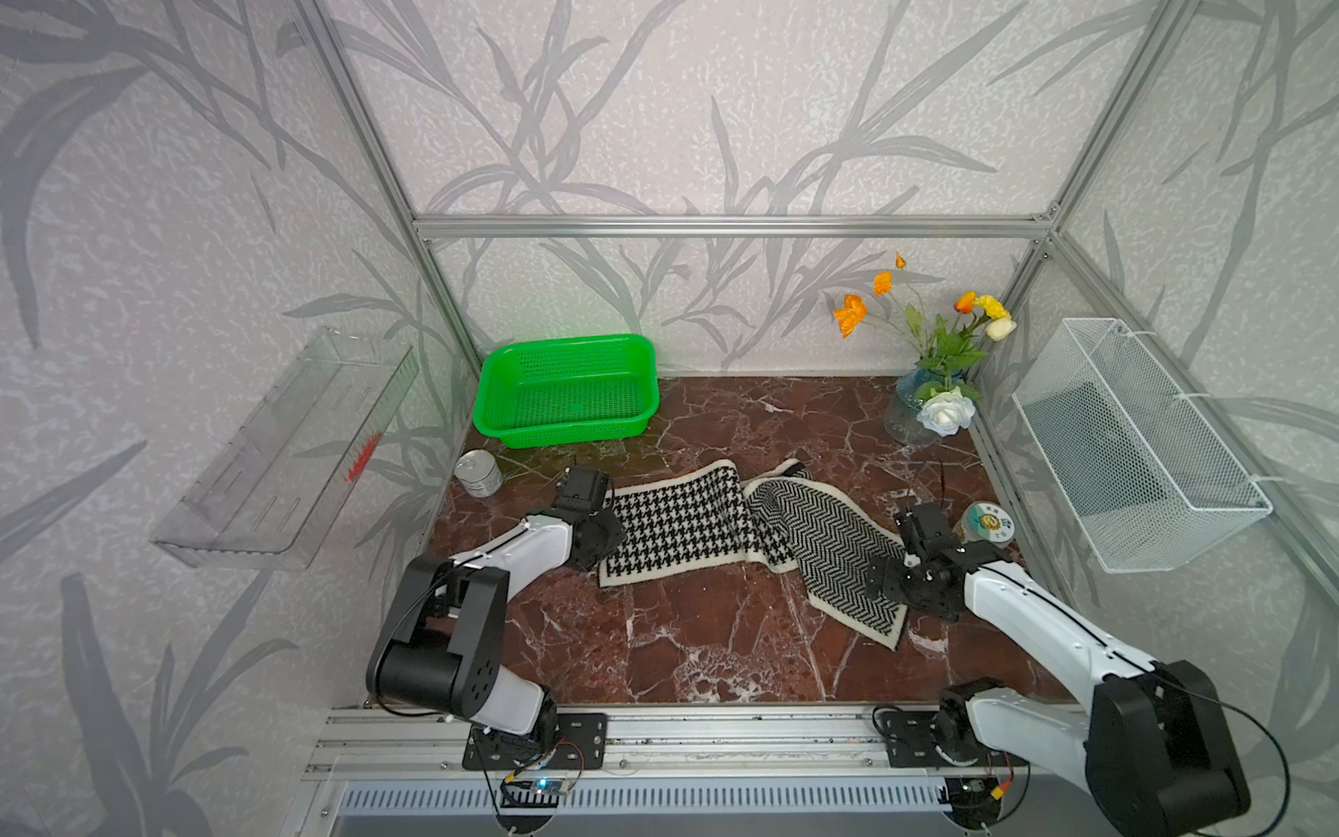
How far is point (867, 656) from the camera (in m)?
0.833
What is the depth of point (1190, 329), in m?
0.723
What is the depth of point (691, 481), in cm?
103.3
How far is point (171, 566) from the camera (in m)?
0.553
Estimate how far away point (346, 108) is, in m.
0.787
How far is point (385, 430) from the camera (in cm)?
72.6
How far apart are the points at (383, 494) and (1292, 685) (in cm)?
130.6
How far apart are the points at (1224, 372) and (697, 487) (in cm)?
80.4
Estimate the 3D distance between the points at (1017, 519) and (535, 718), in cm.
93.5
